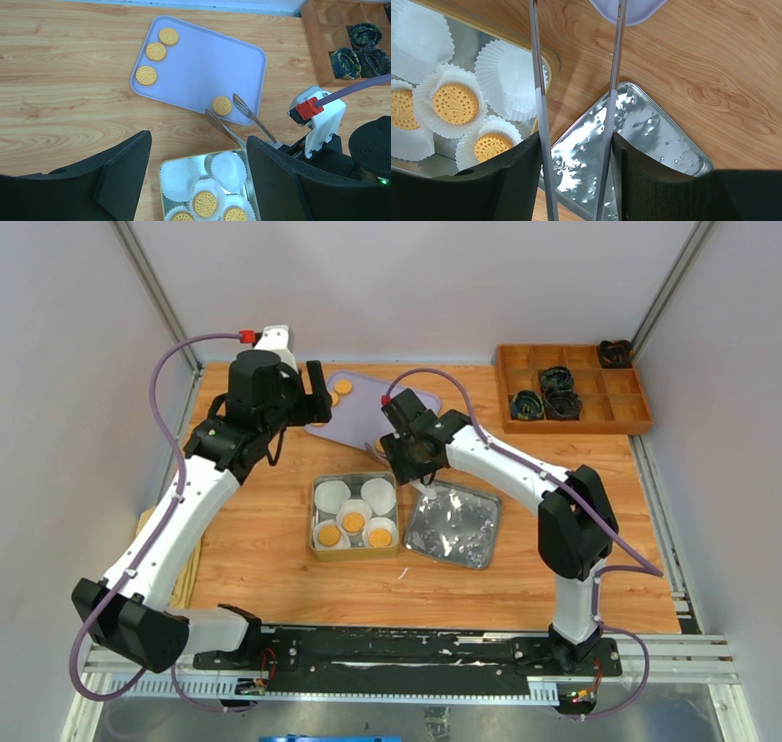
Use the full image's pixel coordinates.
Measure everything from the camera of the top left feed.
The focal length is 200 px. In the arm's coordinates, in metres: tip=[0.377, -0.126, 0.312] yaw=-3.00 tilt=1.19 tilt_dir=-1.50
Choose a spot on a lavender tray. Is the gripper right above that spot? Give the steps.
Lavender tray: at (208, 60)
Spot straight below the gripper: (174, 161)
Offset right in the picture ~ 0.069 m
Offset up in the picture ~ 0.251 m
Picture right, in the arm's axes = (cos(yaw), sin(yaw)) = (cos(-3.00), sin(-3.00)) = (-0.990, -0.141)
Picture up, in the arm's axes = (-sin(yaw), cos(yaw)) = (0.141, -0.990)
Move = offset right * picture right + offset up * picture up = 0.069 * (-0.990, -0.141) + 0.251 * (0.141, -0.990) = (-0.033, -0.258) m
New position = tip + move = (0.377, -0.126) + (-0.033, -0.258) = (0.344, -0.384) m
Distance to move = sqrt((-0.033)**2 + (-0.258)**2) = 0.260 m
Lined up (within 0.02 m)? 0.260 >= 0.02, so no
